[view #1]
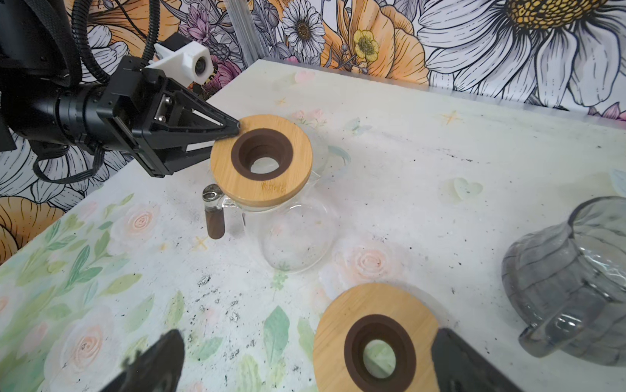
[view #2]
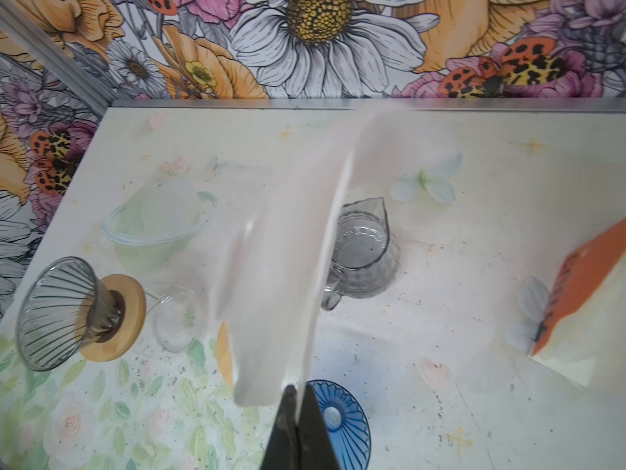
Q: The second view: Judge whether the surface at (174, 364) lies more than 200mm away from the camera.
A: Yes
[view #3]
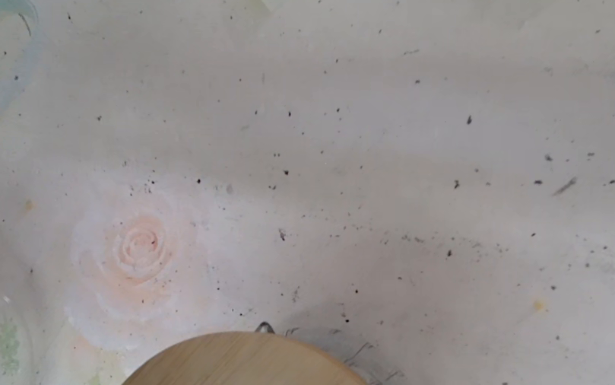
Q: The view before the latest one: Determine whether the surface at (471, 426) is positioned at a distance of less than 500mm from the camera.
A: Yes
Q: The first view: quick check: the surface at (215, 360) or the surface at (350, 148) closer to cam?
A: Pretty sure it's the surface at (215, 360).
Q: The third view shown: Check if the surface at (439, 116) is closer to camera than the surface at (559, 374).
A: No
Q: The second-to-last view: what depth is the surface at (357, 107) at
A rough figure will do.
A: That's 494mm.
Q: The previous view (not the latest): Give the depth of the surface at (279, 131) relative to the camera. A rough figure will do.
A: That's 504mm.
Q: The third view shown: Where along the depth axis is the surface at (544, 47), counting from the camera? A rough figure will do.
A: Roughly 254mm from the viewpoint.
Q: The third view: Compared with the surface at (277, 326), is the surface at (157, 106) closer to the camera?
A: No
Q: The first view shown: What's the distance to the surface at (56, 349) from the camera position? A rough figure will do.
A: About 325mm.
